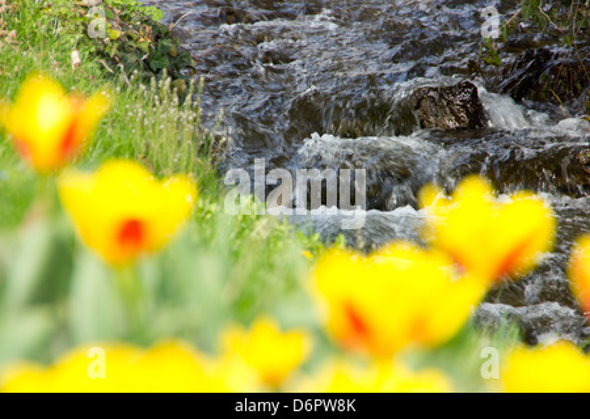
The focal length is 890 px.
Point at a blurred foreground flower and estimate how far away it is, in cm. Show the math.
Location: (393, 299)
Endpoints: (315, 295), (480, 299)
Size in the image = √((480 − 315)² + (299 − 295)²) = 165 px
True size ≈ 8.5 cm
Depth = focal length × true size / size in the image = 890 × 8.5 / 165 = 45.8 cm
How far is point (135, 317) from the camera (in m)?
0.474
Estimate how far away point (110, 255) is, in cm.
46.7
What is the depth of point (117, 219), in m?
0.465
